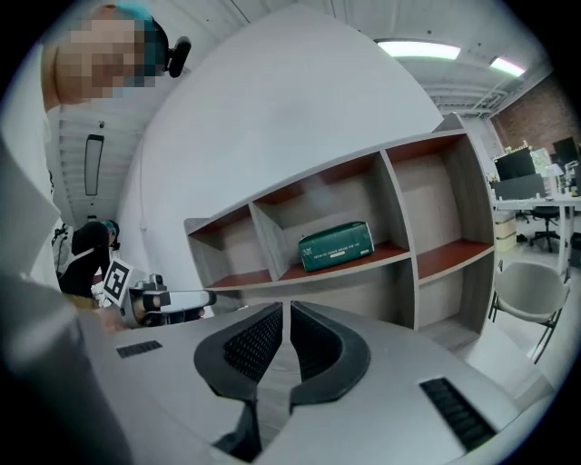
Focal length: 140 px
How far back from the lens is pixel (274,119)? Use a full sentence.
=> Pixel (274,119) appears at a camera distance of 392 mm.
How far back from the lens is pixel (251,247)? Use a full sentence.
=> Pixel (251,247) appears at a camera distance of 475 mm.
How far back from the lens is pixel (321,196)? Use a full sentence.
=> Pixel (321,196) appears at a camera distance of 379 mm.
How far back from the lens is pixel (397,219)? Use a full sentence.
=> Pixel (397,219) appears at a camera distance of 240 mm.
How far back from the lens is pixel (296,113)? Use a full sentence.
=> Pixel (296,113) appears at a camera distance of 366 mm.
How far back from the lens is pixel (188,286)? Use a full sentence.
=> Pixel (188,286) appears at a camera distance of 660 mm.
